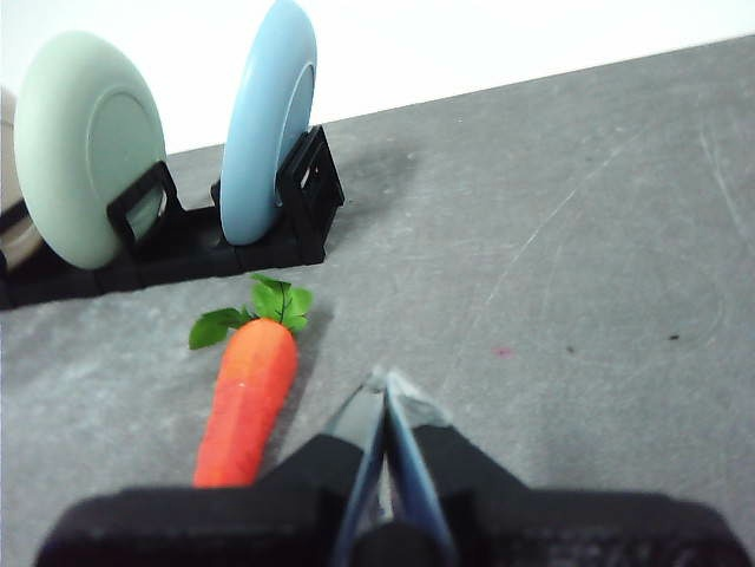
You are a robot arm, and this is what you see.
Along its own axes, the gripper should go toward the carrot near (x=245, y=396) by 7.4 centimeters to the left and 8.5 centimeters down.
